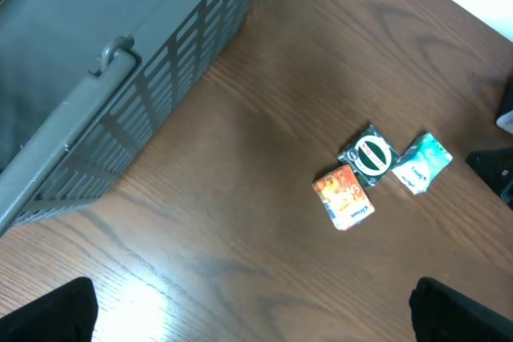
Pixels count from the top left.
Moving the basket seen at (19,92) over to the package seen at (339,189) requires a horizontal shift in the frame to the right.
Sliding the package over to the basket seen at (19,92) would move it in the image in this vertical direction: up.
